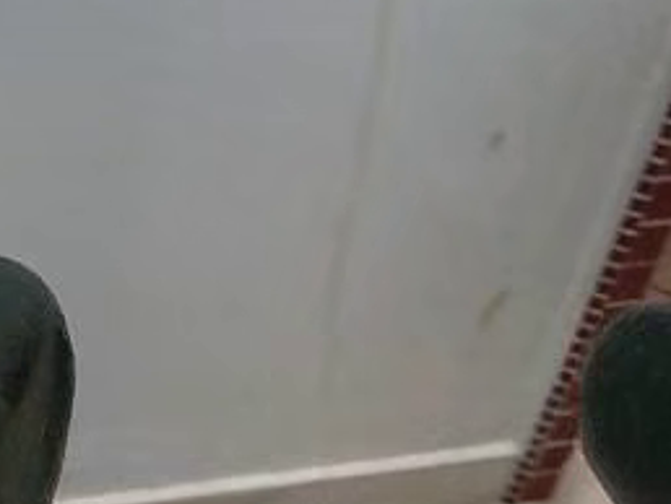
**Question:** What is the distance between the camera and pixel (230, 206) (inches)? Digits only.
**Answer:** 36.3

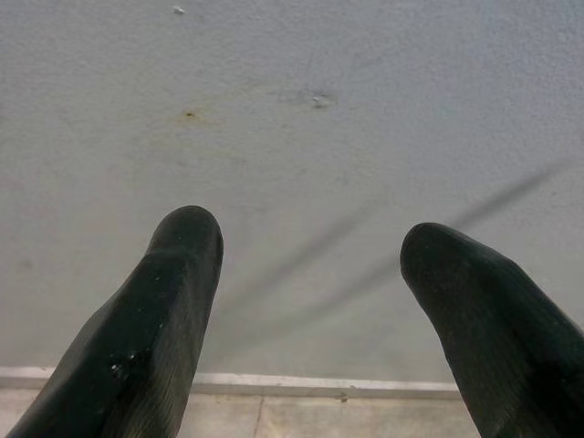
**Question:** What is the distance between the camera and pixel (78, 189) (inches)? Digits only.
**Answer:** 11.3

